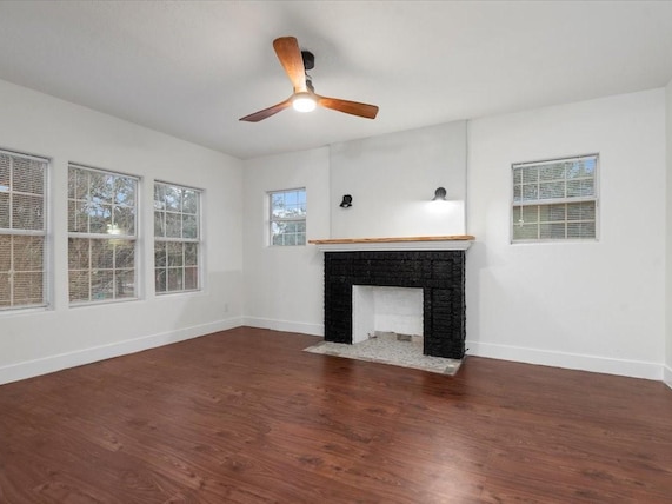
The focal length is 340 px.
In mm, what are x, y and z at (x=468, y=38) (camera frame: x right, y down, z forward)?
(950, -1522, 2366)

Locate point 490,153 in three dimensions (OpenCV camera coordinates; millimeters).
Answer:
(1734, -1104, 3722)

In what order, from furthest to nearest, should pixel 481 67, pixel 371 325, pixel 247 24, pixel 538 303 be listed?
pixel 371 325, pixel 538 303, pixel 481 67, pixel 247 24

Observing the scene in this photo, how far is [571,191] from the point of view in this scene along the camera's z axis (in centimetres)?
340

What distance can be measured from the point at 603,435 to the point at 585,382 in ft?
3.41

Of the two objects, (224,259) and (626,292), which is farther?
(224,259)

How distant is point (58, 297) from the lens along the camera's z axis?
11.2 feet

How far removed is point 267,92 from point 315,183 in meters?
1.79

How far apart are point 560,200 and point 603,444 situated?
2346 mm

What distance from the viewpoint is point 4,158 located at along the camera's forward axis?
318 centimetres

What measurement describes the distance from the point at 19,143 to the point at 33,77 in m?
0.62

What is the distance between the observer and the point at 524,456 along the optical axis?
1.85m

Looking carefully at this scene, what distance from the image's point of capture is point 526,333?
3.51 metres

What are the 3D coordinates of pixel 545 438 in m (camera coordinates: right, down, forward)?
(1.29, 1.15, 2.03)

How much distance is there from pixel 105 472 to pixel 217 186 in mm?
4031

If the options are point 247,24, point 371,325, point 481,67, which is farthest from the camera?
point 371,325

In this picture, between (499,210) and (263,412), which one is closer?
(263,412)

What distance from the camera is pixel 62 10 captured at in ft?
7.14

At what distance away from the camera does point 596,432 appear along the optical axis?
2.09 metres

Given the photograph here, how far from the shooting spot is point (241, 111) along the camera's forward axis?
12.0ft

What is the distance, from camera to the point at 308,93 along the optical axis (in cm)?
256

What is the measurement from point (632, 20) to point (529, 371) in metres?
2.90

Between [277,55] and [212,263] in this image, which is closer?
[277,55]
